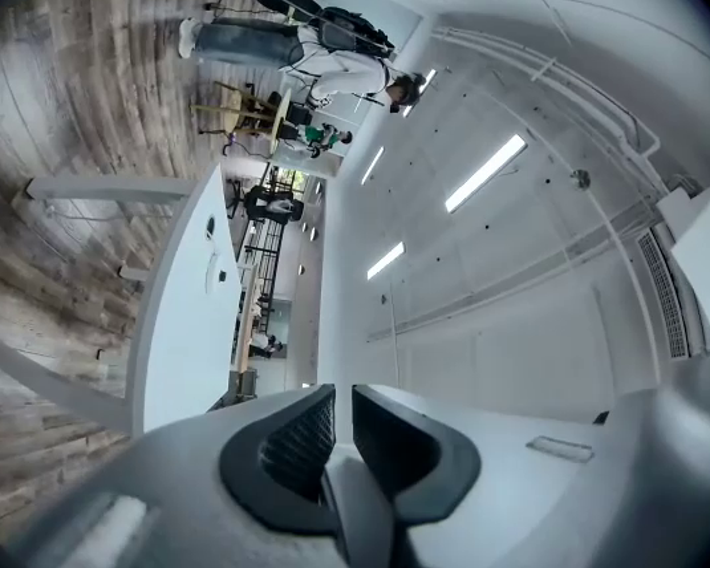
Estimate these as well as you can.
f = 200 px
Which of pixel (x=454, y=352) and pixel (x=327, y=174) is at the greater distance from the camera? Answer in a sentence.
Pixel (x=327, y=174) is further away.
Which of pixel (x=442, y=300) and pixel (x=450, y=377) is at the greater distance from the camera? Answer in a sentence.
Pixel (x=442, y=300) is further away.
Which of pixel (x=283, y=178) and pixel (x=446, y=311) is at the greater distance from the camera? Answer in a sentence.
Pixel (x=283, y=178) is further away.
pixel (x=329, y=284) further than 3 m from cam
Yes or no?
Yes
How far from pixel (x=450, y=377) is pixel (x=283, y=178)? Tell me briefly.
Best guess: 7.39 m.
